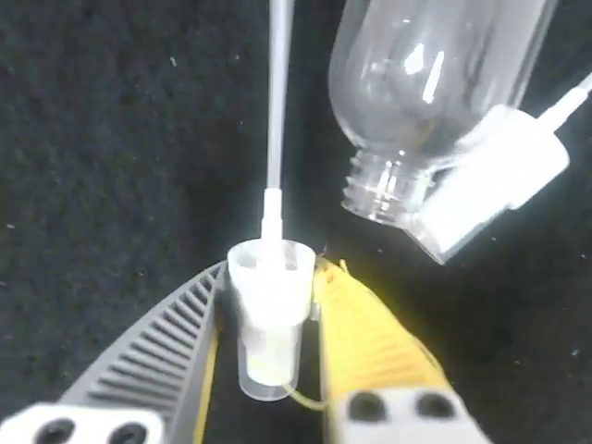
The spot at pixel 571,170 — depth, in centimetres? 13.2 cm
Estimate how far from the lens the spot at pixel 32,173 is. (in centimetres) 11.8 cm
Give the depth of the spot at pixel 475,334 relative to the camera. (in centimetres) 14.1 cm
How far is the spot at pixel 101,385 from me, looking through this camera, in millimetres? 84 mm
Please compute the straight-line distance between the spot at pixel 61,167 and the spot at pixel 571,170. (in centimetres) 15.3 cm
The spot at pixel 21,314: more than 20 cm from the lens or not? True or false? false
